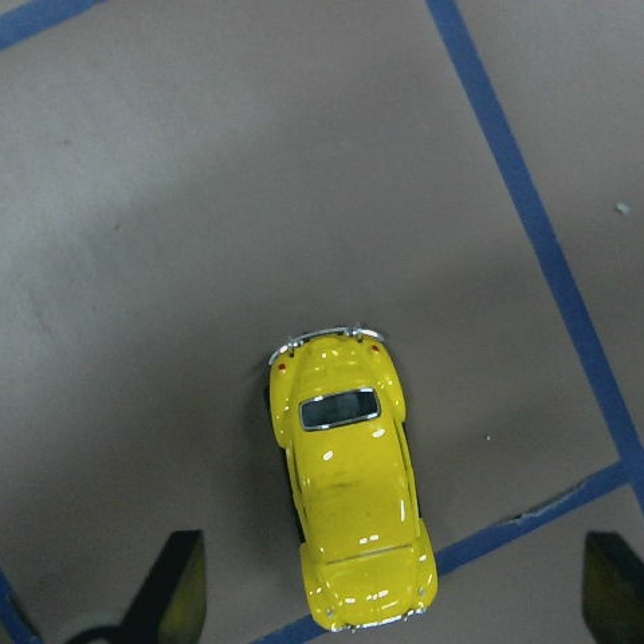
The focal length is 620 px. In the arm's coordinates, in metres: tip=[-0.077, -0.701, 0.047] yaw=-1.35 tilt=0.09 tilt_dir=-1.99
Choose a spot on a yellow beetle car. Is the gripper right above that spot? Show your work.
Yellow beetle car: pixel (334, 389)
Going straight down, the gripper lands at: (372, 491)
Offset right in the picture: about -0.010 m
Offset up in the picture: about 0.031 m
Picture right, in the arm's axes = (cos(yaw), sin(yaw)) = (cos(-1.35), sin(-1.35)) = (0.219, -0.976)
Picture up, in the arm's axes = (-sin(yaw), cos(yaw)) = (0.976, 0.219)
Move = offset right * picture right + offset up * picture up = -0.010 * (0.219, -0.976) + 0.031 * (0.976, 0.219) = (0.028, 0.017) m
Goal = tip + move = (-0.077, -0.701) + (0.028, 0.017) = (-0.049, -0.684) m
Distance to move = sqrt(0.028^2 + 0.017^2) = 0.033 m
Lined up (within 0.02 m)? 0.033 >= 0.02, so no
